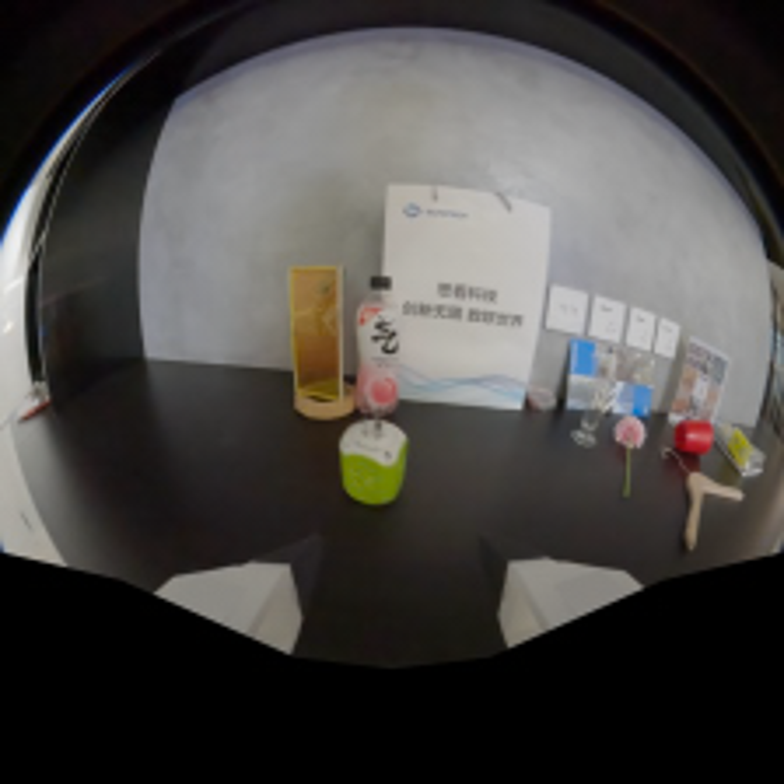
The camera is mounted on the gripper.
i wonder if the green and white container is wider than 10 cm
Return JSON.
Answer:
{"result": false}
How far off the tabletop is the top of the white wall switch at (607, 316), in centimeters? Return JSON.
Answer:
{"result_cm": 21.4}
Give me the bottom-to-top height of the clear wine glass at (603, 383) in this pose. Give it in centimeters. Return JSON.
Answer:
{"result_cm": 11.0}
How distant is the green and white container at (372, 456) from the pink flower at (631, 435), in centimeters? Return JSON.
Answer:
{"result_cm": 44.6}
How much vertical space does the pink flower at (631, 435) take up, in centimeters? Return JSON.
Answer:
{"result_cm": 3.7}
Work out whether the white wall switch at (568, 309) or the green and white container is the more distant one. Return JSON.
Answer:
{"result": "white wall switch"}
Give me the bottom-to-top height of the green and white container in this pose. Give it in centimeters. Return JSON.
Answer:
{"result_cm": 7.9}
